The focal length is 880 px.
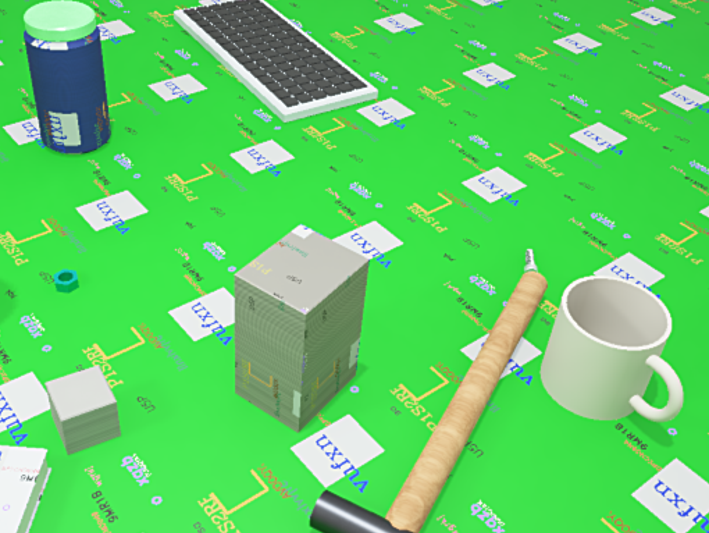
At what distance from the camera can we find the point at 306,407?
0.655 m

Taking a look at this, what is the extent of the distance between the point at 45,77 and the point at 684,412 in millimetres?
664

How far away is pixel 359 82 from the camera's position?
105.7 centimetres

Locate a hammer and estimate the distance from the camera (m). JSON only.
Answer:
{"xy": [434, 465], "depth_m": 0.621}

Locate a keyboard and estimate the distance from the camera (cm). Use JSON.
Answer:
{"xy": [274, 59], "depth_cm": 108.7}

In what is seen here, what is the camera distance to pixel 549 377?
2.334ft

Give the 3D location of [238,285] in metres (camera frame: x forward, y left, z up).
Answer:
(0.614, 0.081, -0.014)

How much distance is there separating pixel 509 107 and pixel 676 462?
1.737 ft

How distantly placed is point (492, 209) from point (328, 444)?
13.91 inches

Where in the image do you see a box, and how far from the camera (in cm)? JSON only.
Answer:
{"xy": [298, 324], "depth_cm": 59.6}

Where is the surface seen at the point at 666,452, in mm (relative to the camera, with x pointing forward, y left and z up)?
(681, -239, -143)

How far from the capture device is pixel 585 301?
72.5 cm

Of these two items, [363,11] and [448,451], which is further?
[363,11]

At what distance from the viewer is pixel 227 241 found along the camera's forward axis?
833mm

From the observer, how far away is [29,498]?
584 millimetres

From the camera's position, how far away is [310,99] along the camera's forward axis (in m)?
1.017

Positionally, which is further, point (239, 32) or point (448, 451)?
point (239, 32)

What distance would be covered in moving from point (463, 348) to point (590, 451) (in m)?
0.134

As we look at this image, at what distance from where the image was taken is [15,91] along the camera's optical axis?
1.012 meters

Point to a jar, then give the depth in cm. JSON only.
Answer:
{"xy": [67, 75], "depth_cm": 85.8}
